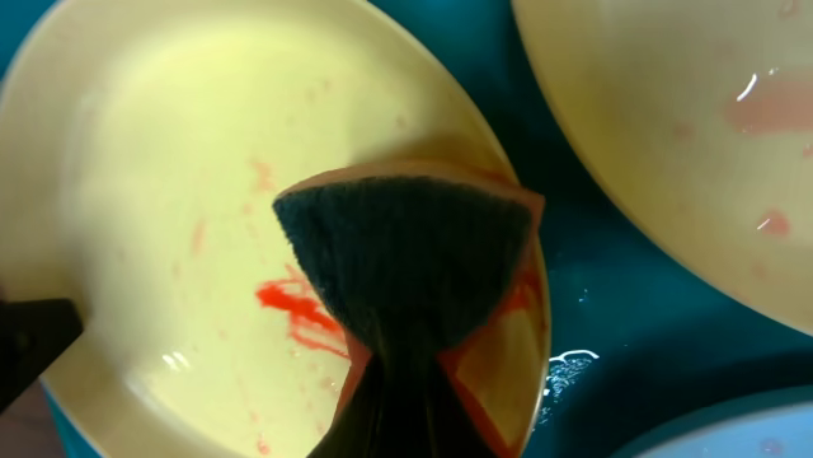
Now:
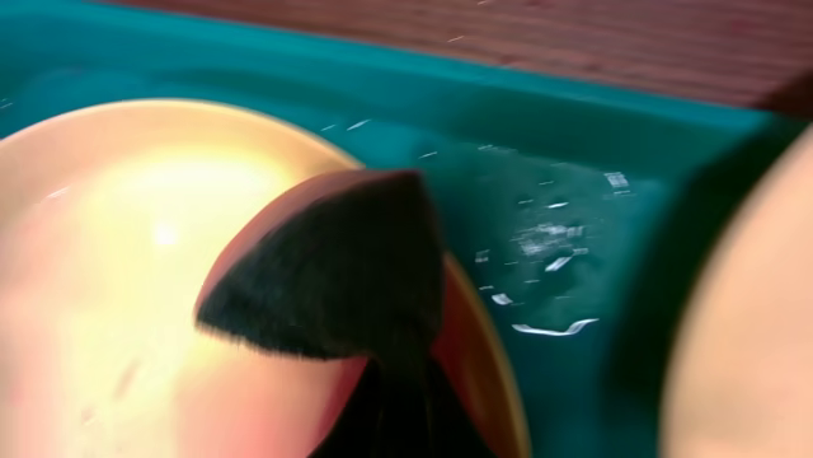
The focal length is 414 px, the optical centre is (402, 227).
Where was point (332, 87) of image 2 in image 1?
out of view
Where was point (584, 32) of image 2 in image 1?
out of view
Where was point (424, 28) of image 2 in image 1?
out of view
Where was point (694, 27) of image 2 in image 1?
out of view
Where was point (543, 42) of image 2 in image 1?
out of view
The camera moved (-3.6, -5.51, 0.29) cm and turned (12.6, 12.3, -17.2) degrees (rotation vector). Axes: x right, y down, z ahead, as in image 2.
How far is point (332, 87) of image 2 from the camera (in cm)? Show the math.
Same point in image 1: out of view, so can't triangulate
Depth ≈ 11.8 cm
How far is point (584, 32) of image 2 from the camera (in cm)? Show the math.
Same point in image 1: out of view, so can't triangulate
Depth ≈ 11.5 cm
